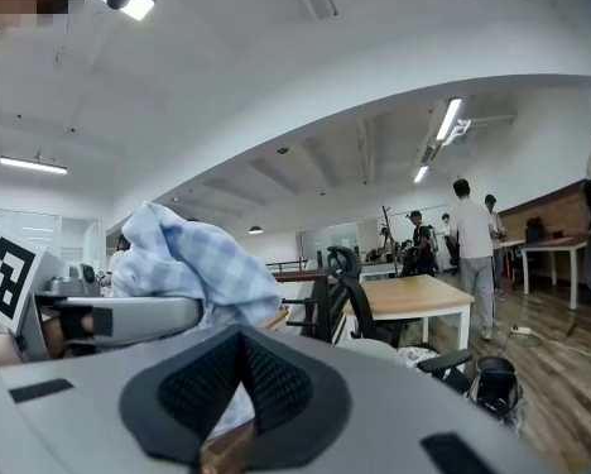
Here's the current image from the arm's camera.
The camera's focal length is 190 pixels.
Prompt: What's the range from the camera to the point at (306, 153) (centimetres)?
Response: 428.0 cm.

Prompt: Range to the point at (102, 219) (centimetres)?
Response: 278.3 cm.

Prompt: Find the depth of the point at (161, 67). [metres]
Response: 1.492 m.

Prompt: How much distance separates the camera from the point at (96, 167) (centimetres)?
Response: 253.3 cm.

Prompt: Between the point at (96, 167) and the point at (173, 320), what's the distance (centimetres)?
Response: 497.3 cm.

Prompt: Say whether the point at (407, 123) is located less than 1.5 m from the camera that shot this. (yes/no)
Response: No.

